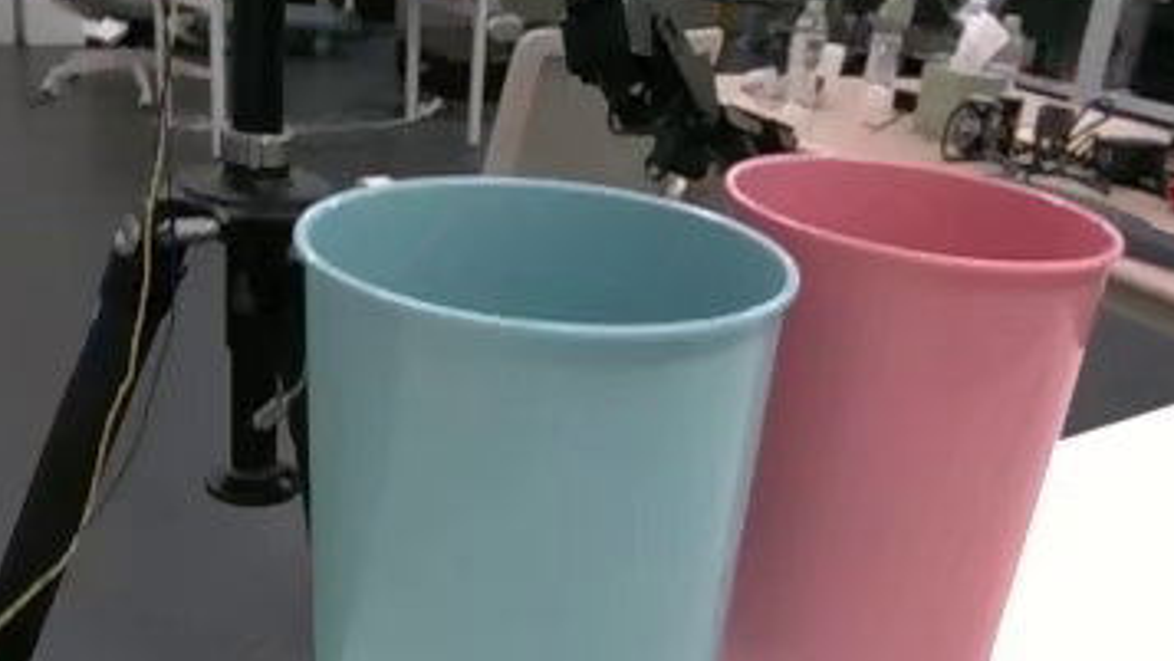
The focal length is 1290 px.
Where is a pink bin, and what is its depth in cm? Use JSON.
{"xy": [922, 379], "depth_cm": 48.4}
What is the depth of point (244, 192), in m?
0.794
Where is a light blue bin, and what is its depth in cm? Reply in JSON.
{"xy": [534, 471], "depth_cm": 37.4}
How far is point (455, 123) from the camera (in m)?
5.593
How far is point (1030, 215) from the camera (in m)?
0.581
